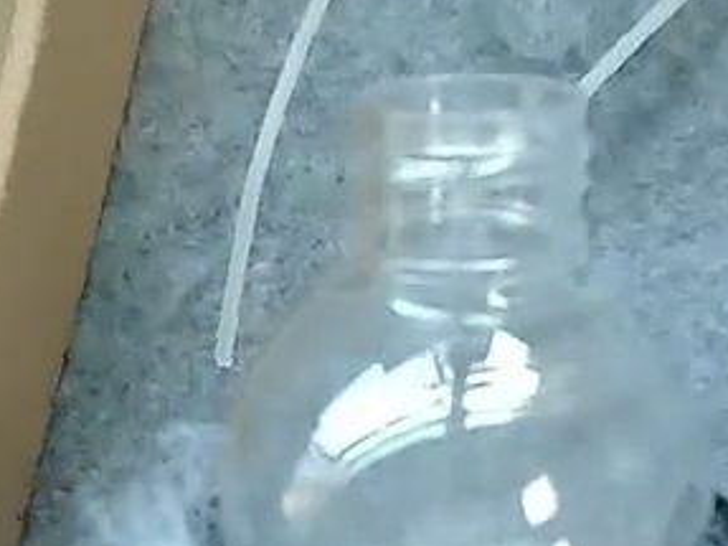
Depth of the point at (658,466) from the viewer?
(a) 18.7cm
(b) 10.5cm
(b) 10.5cm
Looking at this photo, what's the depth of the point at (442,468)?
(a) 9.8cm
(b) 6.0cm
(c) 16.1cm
(a) 9.8cm
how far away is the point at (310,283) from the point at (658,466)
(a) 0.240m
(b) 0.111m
(b) 0.111m
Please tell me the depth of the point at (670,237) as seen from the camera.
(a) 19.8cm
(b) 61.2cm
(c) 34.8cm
(a) 19.8cm
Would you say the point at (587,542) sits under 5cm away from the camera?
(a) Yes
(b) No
(b) No
